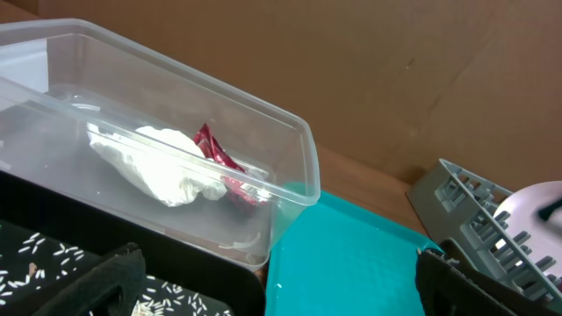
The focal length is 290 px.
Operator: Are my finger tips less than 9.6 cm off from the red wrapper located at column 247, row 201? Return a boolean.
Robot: false
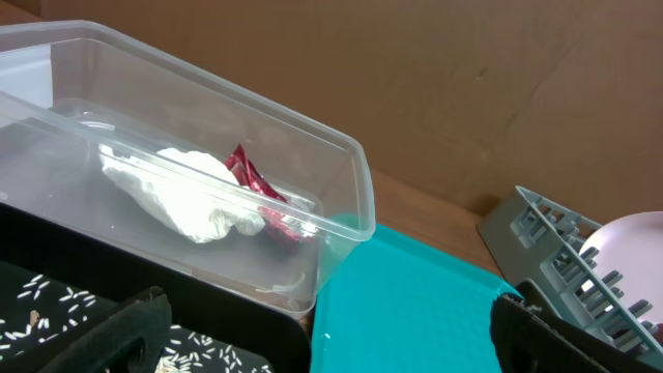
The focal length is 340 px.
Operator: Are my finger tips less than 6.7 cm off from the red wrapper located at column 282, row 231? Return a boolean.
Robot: false
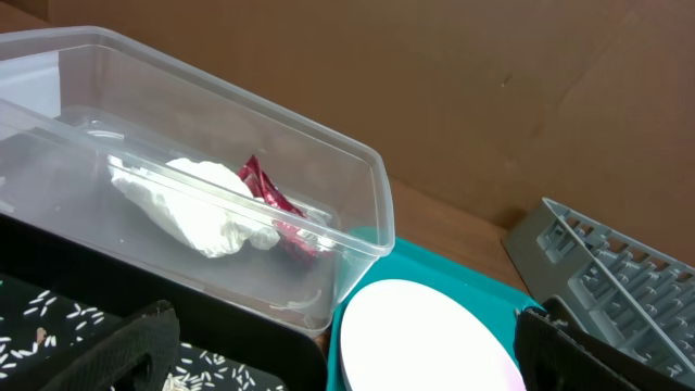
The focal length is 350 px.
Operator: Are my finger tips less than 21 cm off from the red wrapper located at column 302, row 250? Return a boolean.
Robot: true
